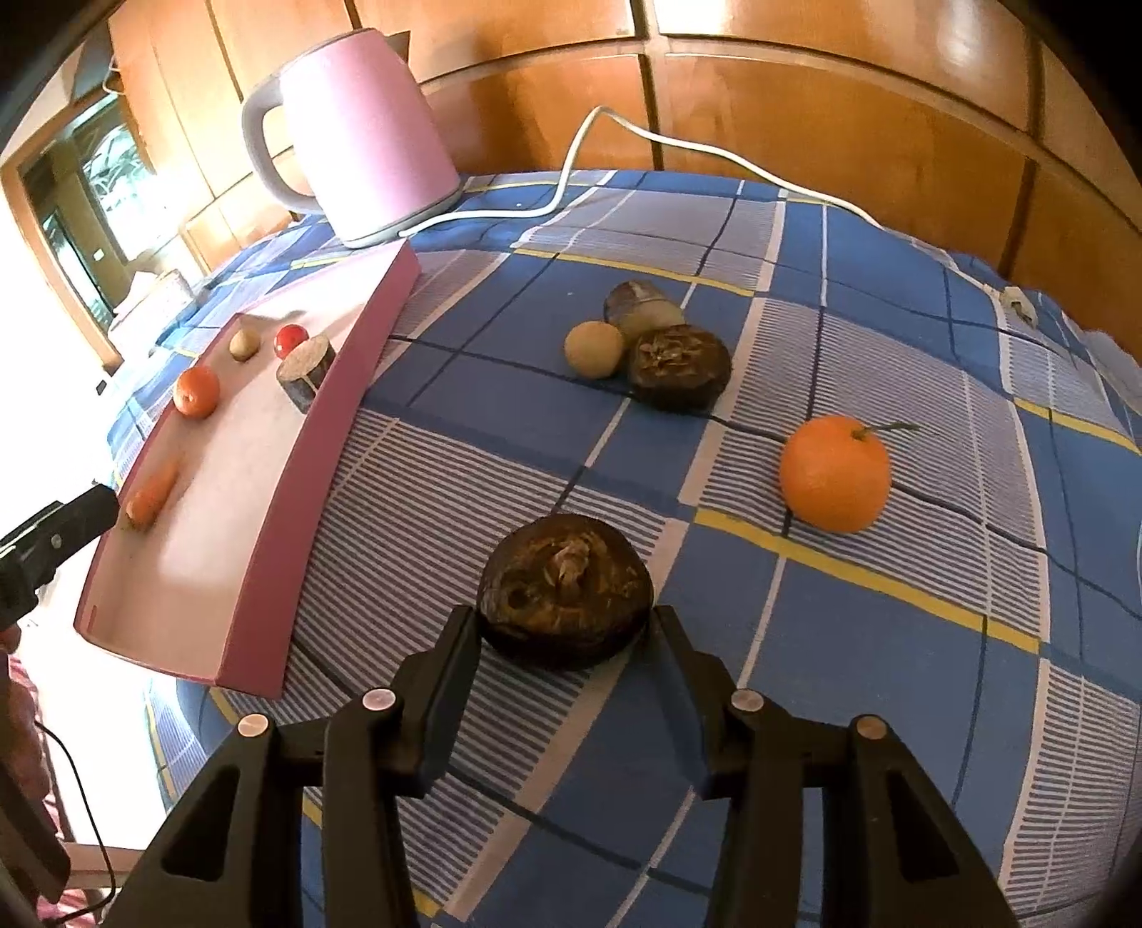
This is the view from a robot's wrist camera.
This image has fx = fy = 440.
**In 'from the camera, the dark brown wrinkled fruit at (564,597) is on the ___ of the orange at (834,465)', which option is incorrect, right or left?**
right

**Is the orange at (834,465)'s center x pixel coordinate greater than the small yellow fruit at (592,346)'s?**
yes

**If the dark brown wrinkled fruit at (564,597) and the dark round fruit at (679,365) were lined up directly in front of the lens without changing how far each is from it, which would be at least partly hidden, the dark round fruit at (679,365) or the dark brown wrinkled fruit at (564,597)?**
the dark round fruit

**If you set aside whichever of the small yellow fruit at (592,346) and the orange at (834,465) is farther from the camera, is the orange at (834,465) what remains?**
yes

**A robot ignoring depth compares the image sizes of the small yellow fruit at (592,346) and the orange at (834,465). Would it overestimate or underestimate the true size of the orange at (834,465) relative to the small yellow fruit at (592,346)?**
overestimate

